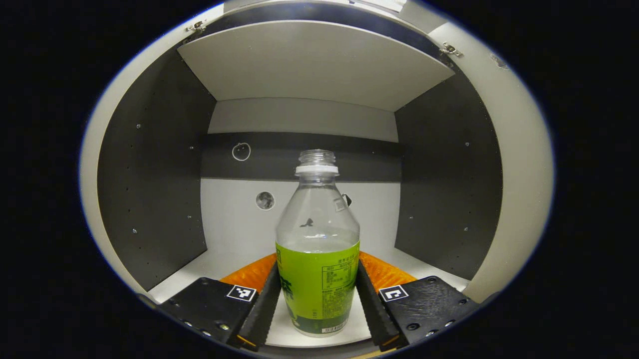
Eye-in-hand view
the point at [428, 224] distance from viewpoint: 25.7 centimetres.
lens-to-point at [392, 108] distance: 34.2 centimetres.
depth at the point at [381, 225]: 35.0 centimetres.
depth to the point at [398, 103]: 31.3 centimetres.
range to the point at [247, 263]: 28.6 centimetres.
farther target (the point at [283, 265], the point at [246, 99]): The point at [246, 99].
